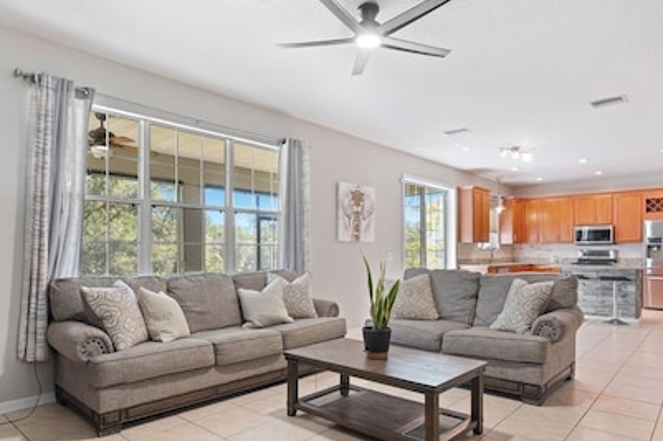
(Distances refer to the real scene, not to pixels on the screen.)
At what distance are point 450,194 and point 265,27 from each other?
5.67 meters

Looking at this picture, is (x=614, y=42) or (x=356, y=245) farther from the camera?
(x=356, y=245)

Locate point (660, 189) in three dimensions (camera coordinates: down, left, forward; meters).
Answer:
(-0.57, -6.07, 8.52)

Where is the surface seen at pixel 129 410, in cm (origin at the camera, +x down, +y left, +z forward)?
(118, 124, 284)

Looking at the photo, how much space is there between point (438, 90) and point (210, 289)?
2.76 metres

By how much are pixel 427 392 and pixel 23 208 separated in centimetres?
296

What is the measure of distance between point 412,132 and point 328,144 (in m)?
1.10

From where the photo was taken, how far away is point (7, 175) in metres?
3.24

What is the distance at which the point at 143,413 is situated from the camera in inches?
114

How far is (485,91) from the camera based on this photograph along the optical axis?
442 cm

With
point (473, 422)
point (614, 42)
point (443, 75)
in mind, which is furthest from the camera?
point (443, 75)

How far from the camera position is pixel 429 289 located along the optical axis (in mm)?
4399

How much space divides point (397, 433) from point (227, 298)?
2.04 m

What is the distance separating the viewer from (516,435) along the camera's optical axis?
268 centimetres

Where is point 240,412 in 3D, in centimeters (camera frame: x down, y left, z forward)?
(131, 62, 312)

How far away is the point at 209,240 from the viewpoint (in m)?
4.47

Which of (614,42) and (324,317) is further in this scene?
(324,317)

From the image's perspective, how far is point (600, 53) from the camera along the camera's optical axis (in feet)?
11.7

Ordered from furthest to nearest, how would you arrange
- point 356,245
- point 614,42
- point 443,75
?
point 356,245 → point 443,75 → point 614,42

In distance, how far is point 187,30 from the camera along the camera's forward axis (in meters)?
3.29

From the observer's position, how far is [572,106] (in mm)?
4816

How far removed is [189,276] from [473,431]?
2540 mm

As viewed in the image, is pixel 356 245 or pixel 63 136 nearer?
pixel 63 136
